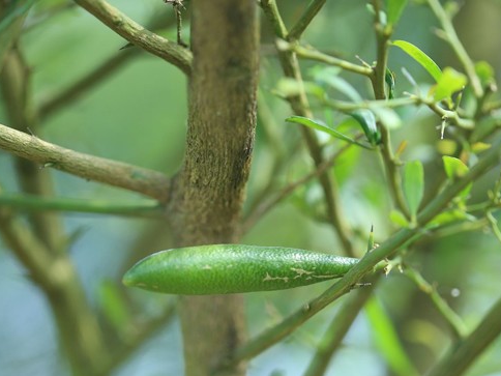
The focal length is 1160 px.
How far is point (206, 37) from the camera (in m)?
0.344
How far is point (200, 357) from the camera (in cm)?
45.7
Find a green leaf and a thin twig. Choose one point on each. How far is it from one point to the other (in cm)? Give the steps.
Green leaf: at (324, 128), depth ≈ 37.3 cm
Thin twig: at (424, 211), depth ≈ 40.2 cm
Offset in the image plane ≈ 4.5 cm
Depth offset = 40.2 - 37.3 = 2.9 cm
Total distance = √(offset in the image plane² + depth offset²) = √(4.5² + 2.9²) = 5.4 cm
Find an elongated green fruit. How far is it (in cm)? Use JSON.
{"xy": [233, 269], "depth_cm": 35.6}
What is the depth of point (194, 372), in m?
0.462
